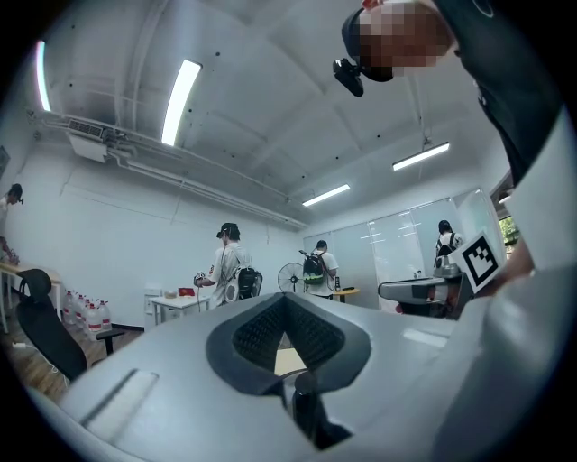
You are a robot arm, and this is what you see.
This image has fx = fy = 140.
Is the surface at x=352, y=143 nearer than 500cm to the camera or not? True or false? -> True
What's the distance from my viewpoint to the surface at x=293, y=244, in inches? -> 190.4in
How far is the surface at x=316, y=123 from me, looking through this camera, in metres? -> 2.303m
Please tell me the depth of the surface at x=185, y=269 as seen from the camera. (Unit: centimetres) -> 225.2cm
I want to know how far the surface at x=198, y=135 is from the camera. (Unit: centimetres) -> 221.5cm
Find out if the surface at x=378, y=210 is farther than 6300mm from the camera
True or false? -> False
